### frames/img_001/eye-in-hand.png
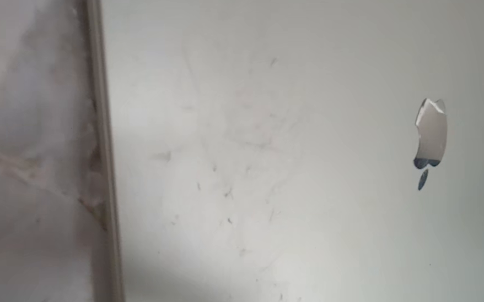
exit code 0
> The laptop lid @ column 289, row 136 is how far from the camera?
123 mm
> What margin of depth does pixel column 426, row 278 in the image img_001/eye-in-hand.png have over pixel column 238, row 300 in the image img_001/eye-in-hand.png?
82 mm
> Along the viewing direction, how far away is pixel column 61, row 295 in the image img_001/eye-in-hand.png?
85 mm
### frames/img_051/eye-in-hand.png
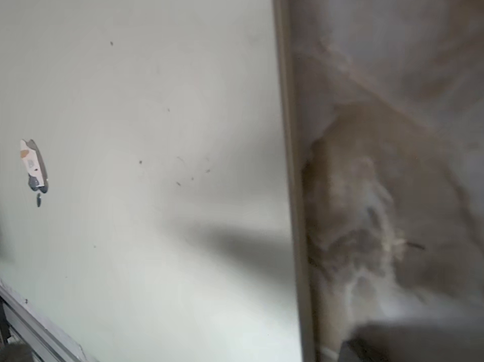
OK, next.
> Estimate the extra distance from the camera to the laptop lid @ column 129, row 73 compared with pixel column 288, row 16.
31 mm
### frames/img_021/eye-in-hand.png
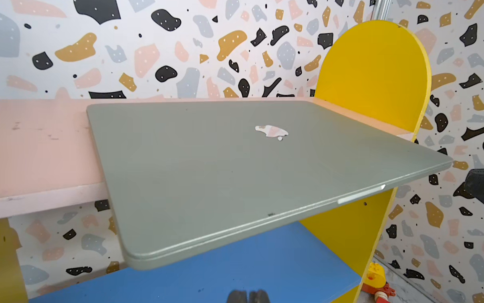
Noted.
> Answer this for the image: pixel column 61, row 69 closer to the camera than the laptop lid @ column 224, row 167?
No
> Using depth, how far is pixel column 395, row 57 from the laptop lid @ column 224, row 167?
335 mm
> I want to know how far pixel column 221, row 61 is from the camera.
501 mm
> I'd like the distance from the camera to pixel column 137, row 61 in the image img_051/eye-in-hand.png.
112 mm
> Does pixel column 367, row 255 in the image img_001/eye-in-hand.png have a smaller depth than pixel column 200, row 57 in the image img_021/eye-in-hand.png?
Yes
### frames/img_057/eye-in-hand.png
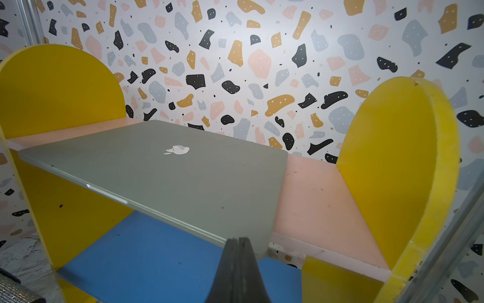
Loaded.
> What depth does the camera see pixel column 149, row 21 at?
445 mm
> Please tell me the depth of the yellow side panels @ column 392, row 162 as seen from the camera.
152 mm
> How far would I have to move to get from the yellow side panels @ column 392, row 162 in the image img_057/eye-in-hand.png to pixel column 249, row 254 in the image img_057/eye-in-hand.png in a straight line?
156 mm
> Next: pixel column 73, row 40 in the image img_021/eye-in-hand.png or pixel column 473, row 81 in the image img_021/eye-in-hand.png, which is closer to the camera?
Pixel column 73, row 40 in the image img_021/eye-in-hand.png
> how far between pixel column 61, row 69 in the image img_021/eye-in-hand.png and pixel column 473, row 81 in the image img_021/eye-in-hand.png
792 mm
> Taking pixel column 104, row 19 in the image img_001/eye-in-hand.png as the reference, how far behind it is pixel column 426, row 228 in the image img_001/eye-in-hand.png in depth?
103 mm
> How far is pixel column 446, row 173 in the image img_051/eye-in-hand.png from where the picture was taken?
79 mm
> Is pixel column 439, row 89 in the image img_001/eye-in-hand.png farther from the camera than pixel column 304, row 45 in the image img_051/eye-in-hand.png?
Yes
